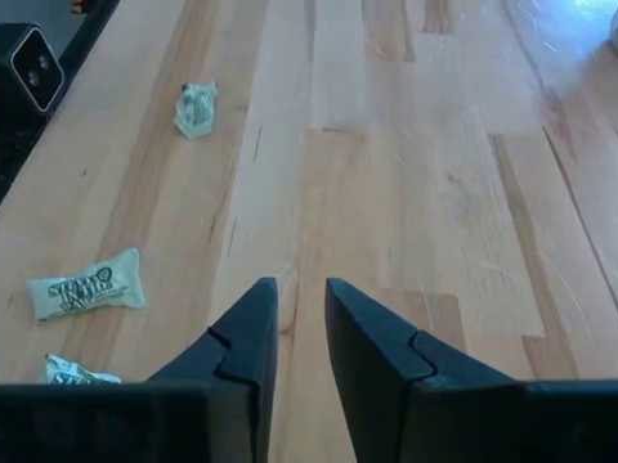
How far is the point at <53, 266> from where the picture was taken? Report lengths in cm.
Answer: 22.1
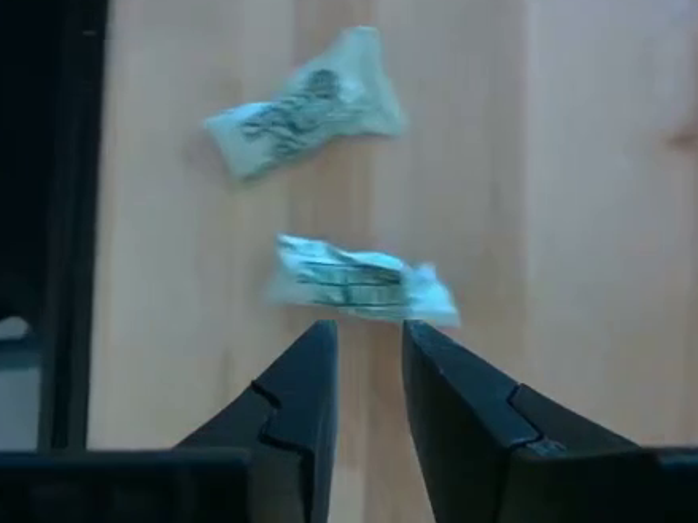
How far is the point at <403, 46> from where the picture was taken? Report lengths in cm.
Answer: 15.8
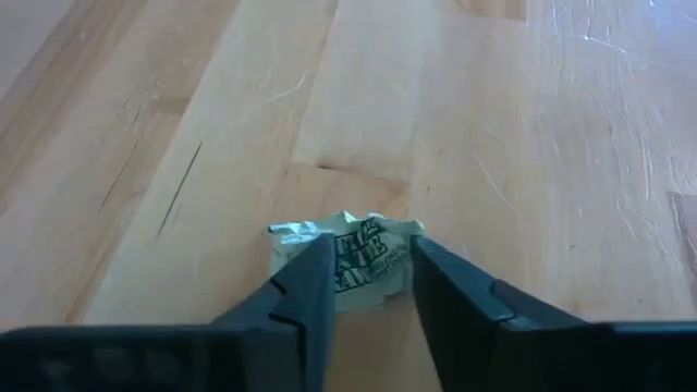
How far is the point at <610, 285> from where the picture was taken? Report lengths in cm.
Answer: 10.3
